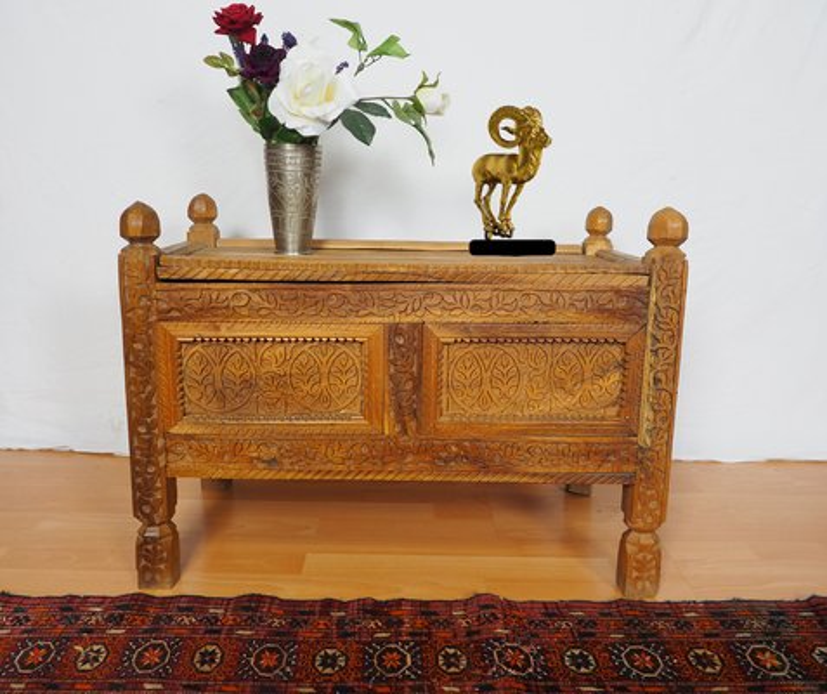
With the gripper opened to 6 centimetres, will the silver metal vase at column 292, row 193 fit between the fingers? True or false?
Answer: false
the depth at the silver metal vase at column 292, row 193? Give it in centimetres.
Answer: roughly 172.9 centimetres
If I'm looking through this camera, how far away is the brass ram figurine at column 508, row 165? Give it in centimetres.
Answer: roughly 181.1 centimetres
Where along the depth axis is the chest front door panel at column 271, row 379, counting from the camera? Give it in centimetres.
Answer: roughly 165.0 centimetres
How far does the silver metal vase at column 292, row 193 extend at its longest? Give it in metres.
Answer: roughly 0.179 metres
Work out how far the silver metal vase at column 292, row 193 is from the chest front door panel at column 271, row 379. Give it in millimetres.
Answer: roughly 312 millimetres
